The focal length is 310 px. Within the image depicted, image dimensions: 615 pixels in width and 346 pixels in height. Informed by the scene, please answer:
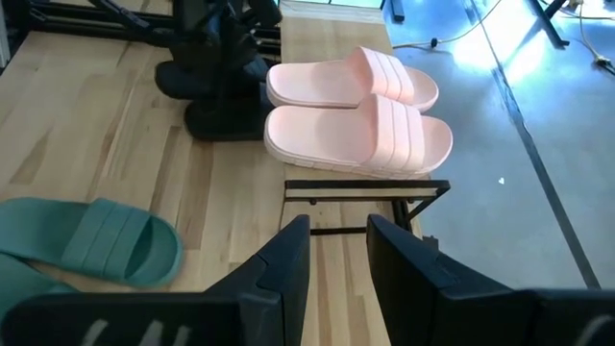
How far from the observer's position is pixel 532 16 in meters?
2.607

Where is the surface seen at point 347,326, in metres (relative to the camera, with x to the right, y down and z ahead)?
(0.047, 0.221, 0.450)

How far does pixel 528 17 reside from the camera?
2.587 meters

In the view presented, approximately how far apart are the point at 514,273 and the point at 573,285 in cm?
29.0

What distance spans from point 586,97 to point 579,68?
12.37 inches

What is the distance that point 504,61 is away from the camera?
7.389 feet

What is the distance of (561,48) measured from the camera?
243.3cm

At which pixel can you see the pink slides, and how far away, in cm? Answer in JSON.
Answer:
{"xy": [360, 110], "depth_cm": 41.7}

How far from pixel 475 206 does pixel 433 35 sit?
1.377 m

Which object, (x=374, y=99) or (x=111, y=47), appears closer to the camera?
(x=374, y=99)

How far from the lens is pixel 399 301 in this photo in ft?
0.253

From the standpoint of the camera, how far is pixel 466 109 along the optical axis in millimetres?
1954

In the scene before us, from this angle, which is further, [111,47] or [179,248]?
[111,47]

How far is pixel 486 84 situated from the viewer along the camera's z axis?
210.2cm

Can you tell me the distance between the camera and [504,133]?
6.204 feet

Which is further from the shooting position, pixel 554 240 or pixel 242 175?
pixel 554 240

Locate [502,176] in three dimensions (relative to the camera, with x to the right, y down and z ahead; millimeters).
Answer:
(1038, 15, 1720)

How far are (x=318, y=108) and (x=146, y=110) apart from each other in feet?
1.189
